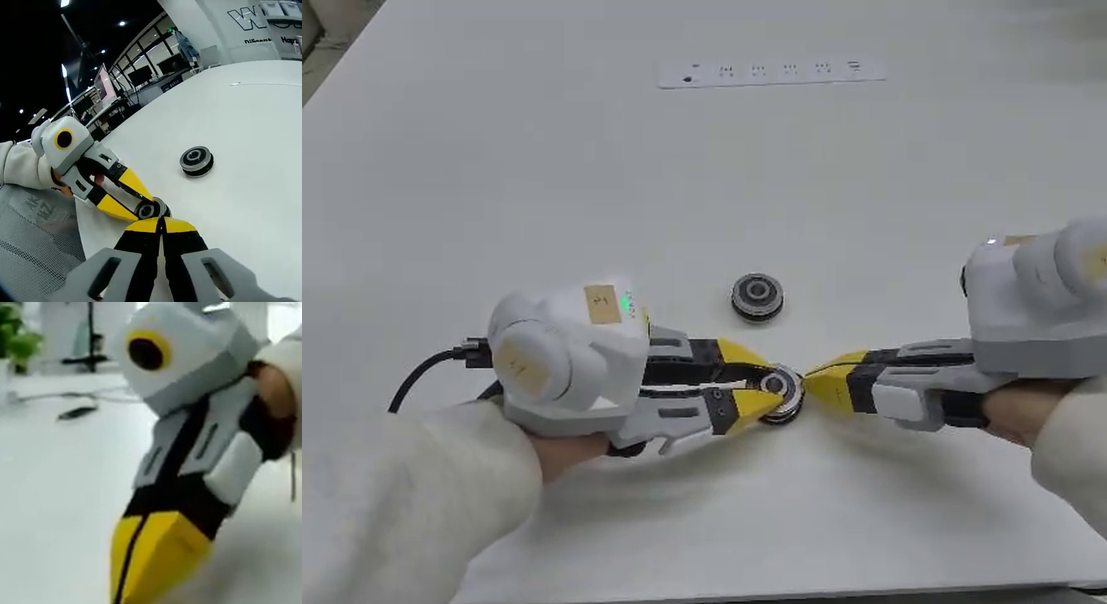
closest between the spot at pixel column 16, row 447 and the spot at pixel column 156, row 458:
spot at pixel column 156, row 458
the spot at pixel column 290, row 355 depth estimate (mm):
214
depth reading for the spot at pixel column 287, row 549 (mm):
219
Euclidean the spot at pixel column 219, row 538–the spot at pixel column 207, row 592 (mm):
62
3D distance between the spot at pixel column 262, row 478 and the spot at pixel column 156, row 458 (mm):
201
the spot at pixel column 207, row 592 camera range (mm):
176
